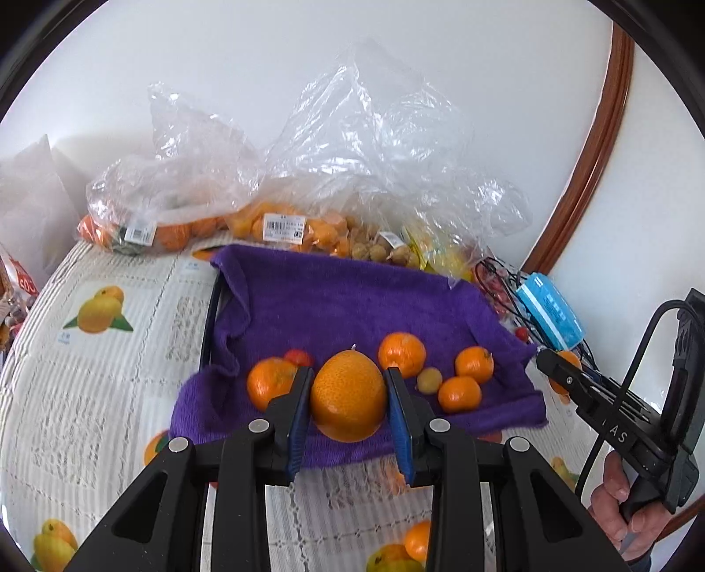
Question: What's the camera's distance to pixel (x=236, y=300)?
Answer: 24.4 cm or so.

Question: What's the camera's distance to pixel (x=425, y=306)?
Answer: 35.3 cm or so.

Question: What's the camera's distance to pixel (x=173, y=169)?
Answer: 19.5 cm or so.

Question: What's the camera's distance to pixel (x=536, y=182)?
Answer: 48.0 cm or so.

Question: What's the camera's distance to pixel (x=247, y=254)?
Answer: 26.9 cm or so.

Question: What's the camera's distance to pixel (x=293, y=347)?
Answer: 23.8 cm or so.

